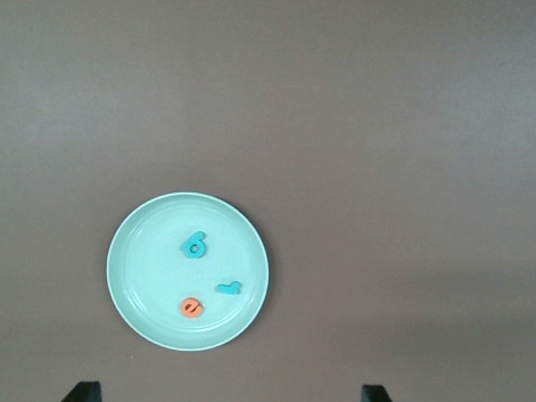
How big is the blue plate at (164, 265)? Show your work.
Physical span ≈ 19.7 cm
Opposite edges: (107, 271), (268, 271)
Span in the image = 268 - 107 = 161 px
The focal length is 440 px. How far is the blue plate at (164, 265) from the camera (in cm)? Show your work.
Distance = focal length * physical span / span in the image = 440 * 19.7 / 161 = 53.8 cm
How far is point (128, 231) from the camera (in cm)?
53.8
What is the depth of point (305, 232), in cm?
55.2
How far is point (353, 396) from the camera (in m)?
0.581
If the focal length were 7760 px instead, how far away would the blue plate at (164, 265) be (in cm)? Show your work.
Distance = focal length * physical span / span in the image = 7760 * 19.7 / 161 = 949.5 cm
